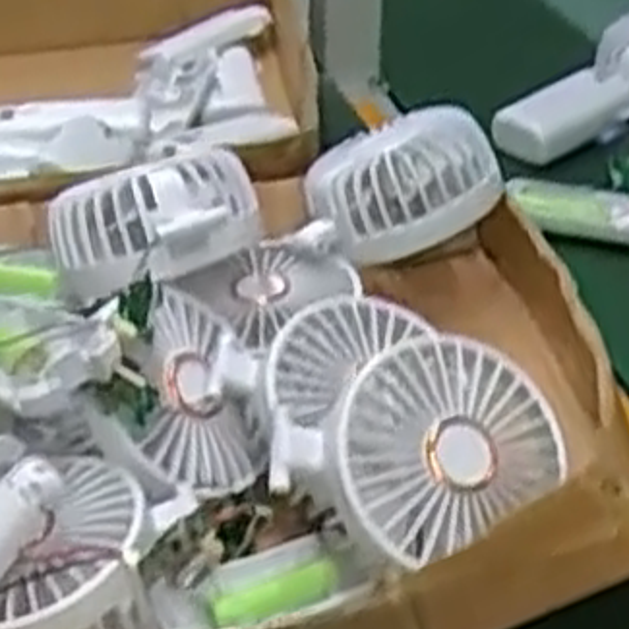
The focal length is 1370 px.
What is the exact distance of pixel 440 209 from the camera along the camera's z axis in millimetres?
613

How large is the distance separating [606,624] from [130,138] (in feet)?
1.373

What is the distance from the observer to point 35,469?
445 mm

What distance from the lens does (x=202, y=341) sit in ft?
1.789

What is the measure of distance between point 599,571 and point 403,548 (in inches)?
2.77

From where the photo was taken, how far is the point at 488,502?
1.533 ft

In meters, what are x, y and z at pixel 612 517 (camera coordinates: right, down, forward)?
(0.098, 0.067, 0.447)

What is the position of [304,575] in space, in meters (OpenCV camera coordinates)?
(-0.003, 0.096, 0.494)

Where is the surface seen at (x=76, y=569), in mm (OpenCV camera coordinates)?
(-78, 84, 441)

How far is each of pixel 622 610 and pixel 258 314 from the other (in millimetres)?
208

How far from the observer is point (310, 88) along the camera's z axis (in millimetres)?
822

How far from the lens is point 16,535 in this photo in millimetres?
441

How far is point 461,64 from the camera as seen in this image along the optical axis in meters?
1.125

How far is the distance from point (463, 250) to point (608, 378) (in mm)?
222

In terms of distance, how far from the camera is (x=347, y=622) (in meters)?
0.432

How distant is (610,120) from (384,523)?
477 millimetres

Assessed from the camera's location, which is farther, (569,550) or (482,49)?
(482,49)

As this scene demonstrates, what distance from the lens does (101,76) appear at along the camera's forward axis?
0.927 m

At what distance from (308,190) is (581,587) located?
0.253 meters
